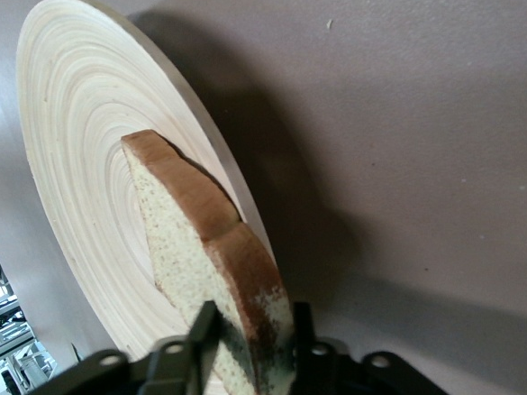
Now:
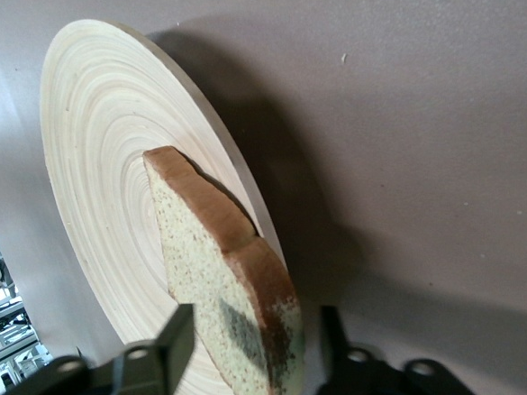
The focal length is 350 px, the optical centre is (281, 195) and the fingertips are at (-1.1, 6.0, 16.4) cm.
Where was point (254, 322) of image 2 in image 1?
[236, 314]
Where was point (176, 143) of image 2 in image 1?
[156, 128]
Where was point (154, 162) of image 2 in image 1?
[133, 147]
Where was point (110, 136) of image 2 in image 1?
[91, 127]
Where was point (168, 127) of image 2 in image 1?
[148, 112]
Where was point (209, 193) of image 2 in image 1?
[190, 177]
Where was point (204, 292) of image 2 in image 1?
[193, 282]
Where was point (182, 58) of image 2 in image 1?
[162, 38]
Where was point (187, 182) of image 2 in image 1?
[168, 166]
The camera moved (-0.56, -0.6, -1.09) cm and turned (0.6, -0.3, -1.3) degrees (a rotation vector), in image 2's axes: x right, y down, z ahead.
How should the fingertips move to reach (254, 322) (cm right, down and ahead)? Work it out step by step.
Same point in image 1: (236, 314)
Lens distortion: small
Without the rotation = (236, 314) rotated by (-0.6, 0.3, 1.3) degrees = (235, 317)
Disparity in x = 235 − 254 = -19 px
Pixels from centre = 235 − 281 = -46 px
Depth = (focal length × move right − pixels from centre × move ahead) / disparity = (350 × (-0.56) − (-46) × (-1.09)) / (-19) = (-196 − 50.14) / (-19) = -246.14 / (-19) = 13.0 cm
Right of the camera = (x − centre x) × depth / focal length = (254 − 281) × 13.0 / 350 = -1.0 cm
Down from the camera = (y − centre y) × depth / focal length = (322 − 195) × 13.0 / 350 = 4.7 cm
Offset = (right, down, depth) − fingertips = (-1.0, 4.7, 13.0) − (-1.1, 6.0, 16.4) = (0.1, -1.3, -3.4) cm
Would the fingertips close on that exact spot? maybe
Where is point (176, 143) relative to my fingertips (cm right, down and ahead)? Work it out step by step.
Same point in image 1: (156, 128)
Lens distortion: small
Without the rotation = (156, 128) rotated by (-0.6, 0.3, 1.3) degrees = (160, 129)
Disparity in x = 160 − 176 = -16 px
Pixels from centre = 160 − 281 = -121 px
Depth = (focal length × move right − pixels from centre × move ahead) / disparity = (350 × (-0.56) − (-121) × (-1.09)) / (-16) = (-196 − 131.89) / (-16) = -327.89 / (-16) = 20.5 cm
Right of the camera = (x − centre x) × depth / focal length = (176 − 281) × 20.5 / 350 = -6.2 cm
Down from the camera = (y − centre y) × depth / focal length = (143 − 195) × 20.5 / 350 = -3.0 cm
Offset = (right, down, depth) − fingertips = (-6.2, -3.0, 20.5) − (-1.1, 6.0, 16.4) = (-5.1, -9.0, 4.1) cm
Would the fingertips close on that exact spot? no
